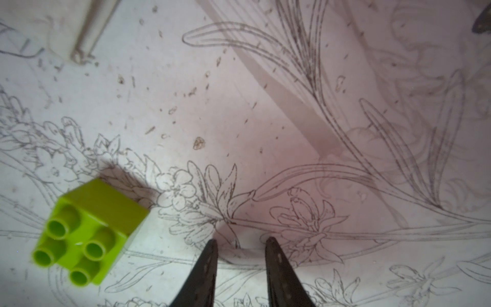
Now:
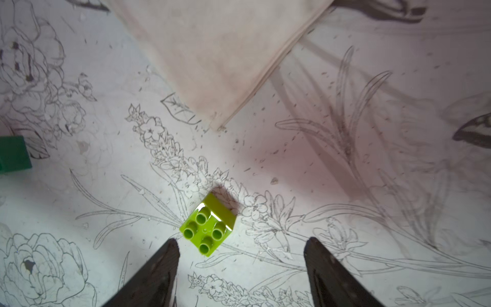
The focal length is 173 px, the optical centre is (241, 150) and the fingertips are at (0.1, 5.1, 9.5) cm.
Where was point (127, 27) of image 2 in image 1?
out of view
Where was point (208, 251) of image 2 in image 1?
[87, 280]
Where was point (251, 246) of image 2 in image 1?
[182, 249]
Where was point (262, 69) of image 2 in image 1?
out of view
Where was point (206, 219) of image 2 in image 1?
[69, 228]
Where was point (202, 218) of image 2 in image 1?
[60, 227]
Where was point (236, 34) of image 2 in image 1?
out of view
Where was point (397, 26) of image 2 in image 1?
out of view
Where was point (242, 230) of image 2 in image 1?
[164, 229]
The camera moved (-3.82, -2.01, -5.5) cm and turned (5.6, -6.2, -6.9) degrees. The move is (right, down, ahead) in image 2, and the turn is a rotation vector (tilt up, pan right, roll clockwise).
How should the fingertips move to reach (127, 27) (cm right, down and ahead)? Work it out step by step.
Same point in image 1: out of view, so can't triangulate
Estimated depth: about 13.4 cm
Right of the camera: about -8.9 cm
Down from the camera: about -8.9 cm
From the fingertips = (right, down, depth) - fingertips = (-8.9, -8.9, 13.4) - (0.1, 5.1, 9.5) = (-9.0, -14.0, 3.9) cm
Is that point where the fingertips would close? no
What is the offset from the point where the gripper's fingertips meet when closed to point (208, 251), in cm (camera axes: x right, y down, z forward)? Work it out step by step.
Same point in image 1: (87, 280)
Lens distortion: small
Without the rotation = (87, 280) rotated by (-5.6, 6.2, 6.9) degrees = (94, 276)
Parallax in x = 94 - 208 = -114 px
Pixels from centre = 94 - 241 = -147 px
Depth = (focal length * move right - pixels from centre * move ahead) / parallax = (173 * (-3.82) - (-147) * (-5.5)) / (-114) = (-660.86 - 808.5) / (-114) = -1469.36 / (-114) = 12.9 cm
Right of the camera: about -2.5 cm
Down from the camera: about 7.1 cm
From the fingertips = (right, down, depth) - fingertips = (-2.5, 7.1, 12.9) - (0.1, 5.1, 9.5) = (-2.6, 2.0, 3.4) cm
Is that point where the fingertips would close? no
